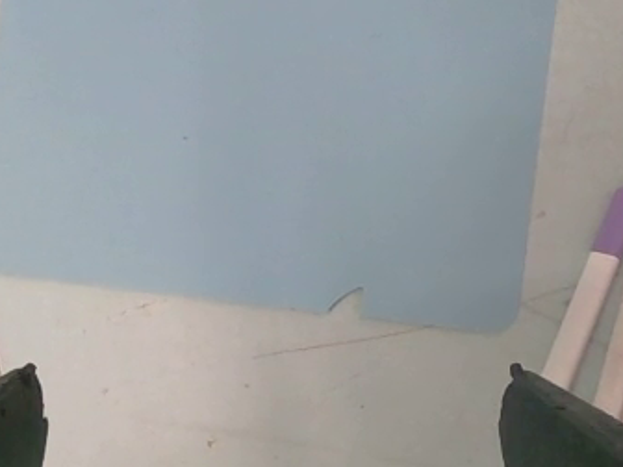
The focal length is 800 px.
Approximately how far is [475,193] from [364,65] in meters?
0.07

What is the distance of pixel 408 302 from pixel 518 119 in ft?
0.29

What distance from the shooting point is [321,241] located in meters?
0.32

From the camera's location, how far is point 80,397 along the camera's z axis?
0.29 metres

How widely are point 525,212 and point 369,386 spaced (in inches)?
3.86

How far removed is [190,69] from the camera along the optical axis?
30.8cm

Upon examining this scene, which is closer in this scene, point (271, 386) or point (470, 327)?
point (271, 386)

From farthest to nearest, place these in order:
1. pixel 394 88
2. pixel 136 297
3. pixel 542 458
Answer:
pixel 394 88 → pixel 136 297 → pixel 542 458

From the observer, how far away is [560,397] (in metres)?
0.12

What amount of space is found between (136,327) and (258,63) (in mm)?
112

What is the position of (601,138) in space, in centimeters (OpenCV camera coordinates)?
(12.3, -4.0, 34.9)

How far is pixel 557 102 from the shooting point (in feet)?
1.13

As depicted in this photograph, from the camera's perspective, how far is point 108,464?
0.29 m

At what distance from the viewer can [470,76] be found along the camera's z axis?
13.22 inches

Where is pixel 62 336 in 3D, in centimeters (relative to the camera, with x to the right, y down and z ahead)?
(-9.3, 3.8, 29.3)

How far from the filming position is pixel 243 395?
30.8 centimetres

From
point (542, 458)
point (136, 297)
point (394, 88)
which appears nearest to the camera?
point (542, 458)

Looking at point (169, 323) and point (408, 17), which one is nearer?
point (169, 323)

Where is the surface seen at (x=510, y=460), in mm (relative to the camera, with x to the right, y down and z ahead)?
(35, 40, 140)

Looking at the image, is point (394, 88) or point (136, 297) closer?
point (136, 297)

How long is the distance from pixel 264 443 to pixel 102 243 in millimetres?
100

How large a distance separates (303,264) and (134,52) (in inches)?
4.04

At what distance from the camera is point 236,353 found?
30.8 cm
